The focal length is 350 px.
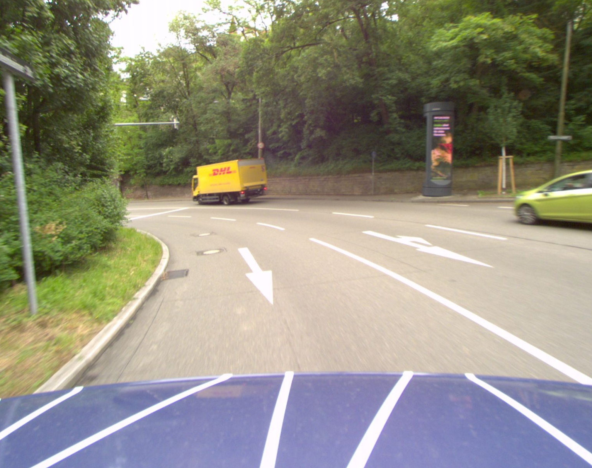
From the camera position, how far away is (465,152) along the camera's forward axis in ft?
69.5

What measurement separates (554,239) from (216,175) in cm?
2266

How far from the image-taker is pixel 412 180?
22.4 m

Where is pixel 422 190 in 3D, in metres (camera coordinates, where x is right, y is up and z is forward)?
(8.02, 2.80, 22.25)

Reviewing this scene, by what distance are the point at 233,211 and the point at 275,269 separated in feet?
52.3

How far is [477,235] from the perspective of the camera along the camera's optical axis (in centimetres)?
943

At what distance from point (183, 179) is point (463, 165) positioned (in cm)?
2962

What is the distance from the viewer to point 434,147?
17.5 metres

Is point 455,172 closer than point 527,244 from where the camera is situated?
No

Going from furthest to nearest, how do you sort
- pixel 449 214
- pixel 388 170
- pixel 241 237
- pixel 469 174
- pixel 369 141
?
pixel 369 141 > pixel 388 170 > pixel 469 174 > pixel 449 214 > pixel 241 237

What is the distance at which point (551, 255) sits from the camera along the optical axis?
23.0 feet

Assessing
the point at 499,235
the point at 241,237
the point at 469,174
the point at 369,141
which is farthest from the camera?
the point at 369,141

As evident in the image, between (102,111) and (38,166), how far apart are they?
3086 mm

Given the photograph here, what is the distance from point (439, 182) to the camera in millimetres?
17690

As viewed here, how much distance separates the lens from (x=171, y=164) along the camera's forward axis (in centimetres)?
4166

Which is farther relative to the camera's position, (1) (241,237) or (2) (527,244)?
(1) (241,237)

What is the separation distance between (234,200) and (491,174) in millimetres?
17238

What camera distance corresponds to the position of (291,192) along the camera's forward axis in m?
30.8

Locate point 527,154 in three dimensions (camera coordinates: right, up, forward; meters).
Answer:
(13.14, 4.60, 19.88)

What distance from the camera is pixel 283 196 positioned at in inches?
1145

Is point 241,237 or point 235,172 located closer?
point 241,237

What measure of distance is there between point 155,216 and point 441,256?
22.4 metres

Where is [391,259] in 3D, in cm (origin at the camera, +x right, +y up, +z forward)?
(202, -51, 763)
